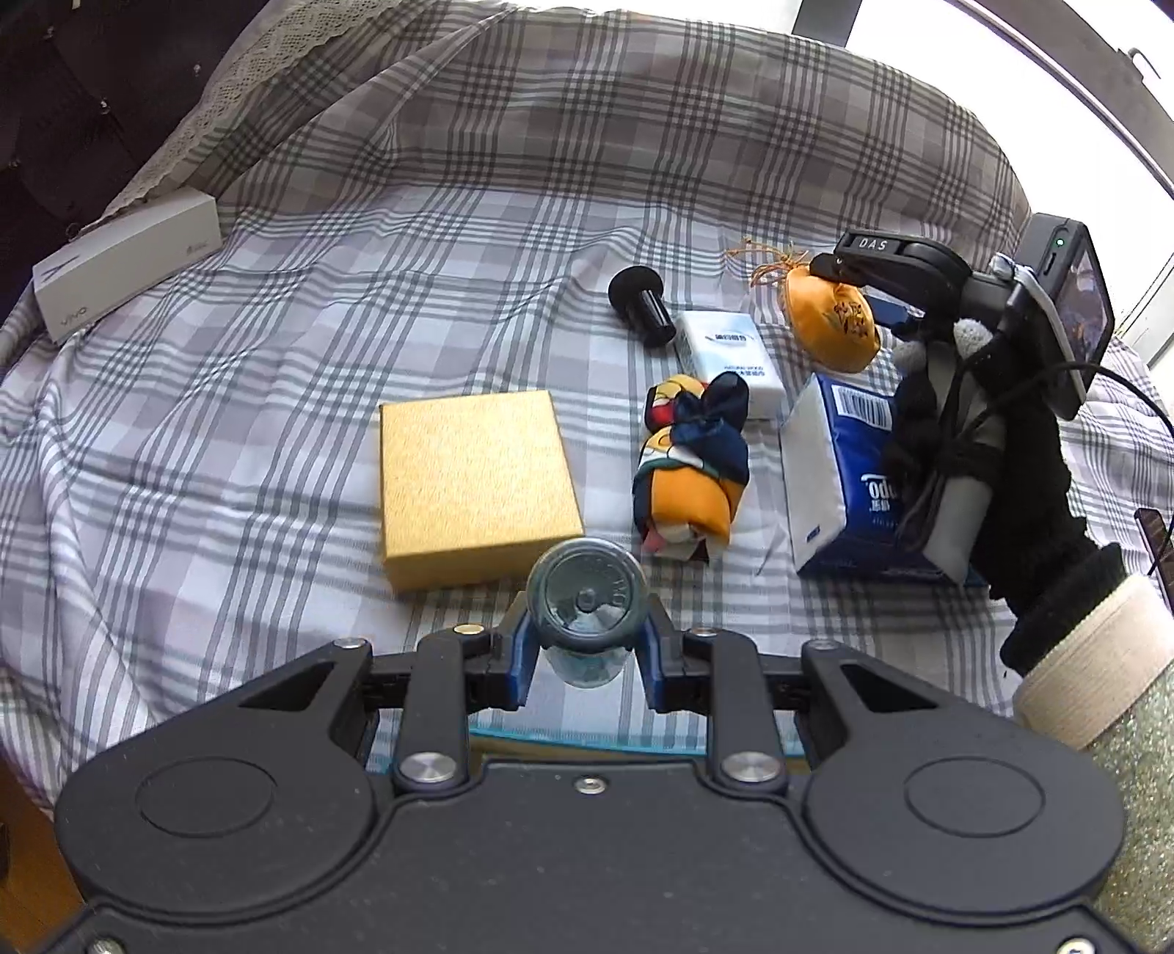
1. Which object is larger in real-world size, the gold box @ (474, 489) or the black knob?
The gold box.
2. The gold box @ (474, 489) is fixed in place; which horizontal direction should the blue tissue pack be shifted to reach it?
Left.
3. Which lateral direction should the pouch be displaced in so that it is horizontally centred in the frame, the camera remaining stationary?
Left.
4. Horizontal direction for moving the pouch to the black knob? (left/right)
Left.
